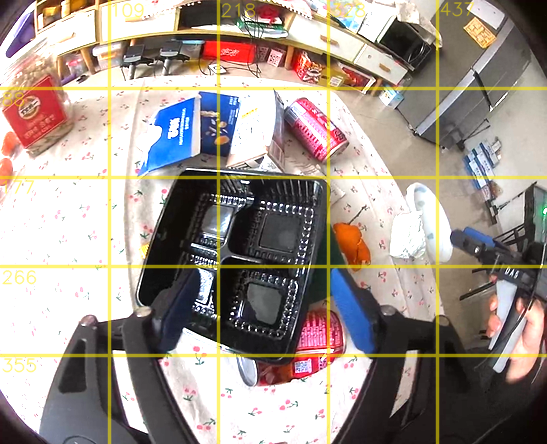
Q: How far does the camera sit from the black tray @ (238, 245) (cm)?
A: 14.4
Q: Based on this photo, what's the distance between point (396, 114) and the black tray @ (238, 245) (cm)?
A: 181.2
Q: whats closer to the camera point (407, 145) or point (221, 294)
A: point (221, 294)
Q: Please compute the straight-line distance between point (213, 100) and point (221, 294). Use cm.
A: 22.1
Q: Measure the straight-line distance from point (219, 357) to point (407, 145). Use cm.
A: 150.1
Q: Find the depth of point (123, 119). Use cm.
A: 20.3
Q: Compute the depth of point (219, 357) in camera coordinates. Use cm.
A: 14.3
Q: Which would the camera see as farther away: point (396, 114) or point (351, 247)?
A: point (396, 114)
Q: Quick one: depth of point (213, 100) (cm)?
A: 22.9
